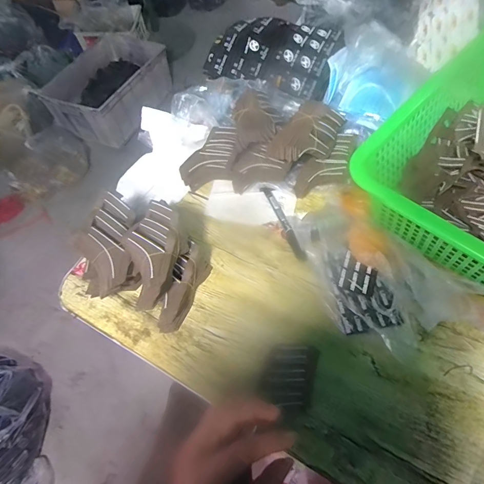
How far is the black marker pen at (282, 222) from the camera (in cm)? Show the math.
Edges: (264, 186), (303, 260)
Real size across the view: about 11.6 cm
Size in the image = sqrt((303 - 264)^2 + (260 - 186)^2) = 84 px
Focal length: about 350 px
Distance from the camera = focal length * real size / size in the image = 350 * 11.6 / 84 = 48.3 cm
